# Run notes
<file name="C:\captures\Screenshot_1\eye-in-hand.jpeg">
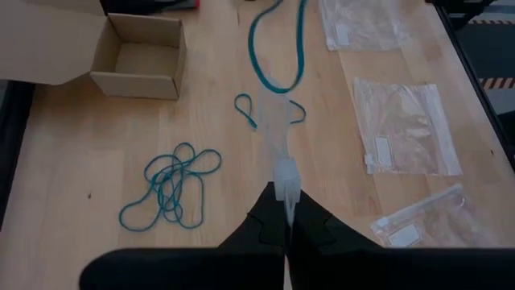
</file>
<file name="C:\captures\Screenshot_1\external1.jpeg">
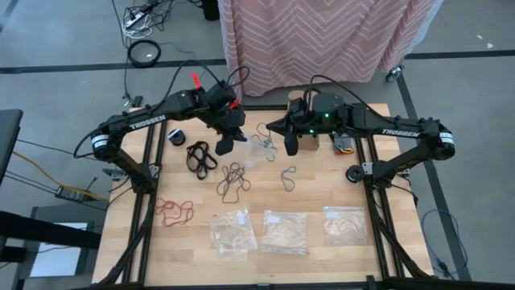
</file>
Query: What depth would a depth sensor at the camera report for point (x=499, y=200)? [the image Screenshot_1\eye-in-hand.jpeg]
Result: 39.0 centimetres
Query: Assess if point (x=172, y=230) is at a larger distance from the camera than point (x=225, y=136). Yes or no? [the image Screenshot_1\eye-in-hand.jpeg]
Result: no
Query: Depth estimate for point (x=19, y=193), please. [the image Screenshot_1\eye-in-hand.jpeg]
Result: 31.1 centimetres
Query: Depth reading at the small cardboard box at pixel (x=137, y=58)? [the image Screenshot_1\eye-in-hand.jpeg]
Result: 40.2 centimetres
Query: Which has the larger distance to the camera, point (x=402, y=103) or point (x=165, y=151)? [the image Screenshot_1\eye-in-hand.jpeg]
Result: point (x=402, y=103)
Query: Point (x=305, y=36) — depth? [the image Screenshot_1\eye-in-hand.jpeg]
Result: 46.4 centimetres
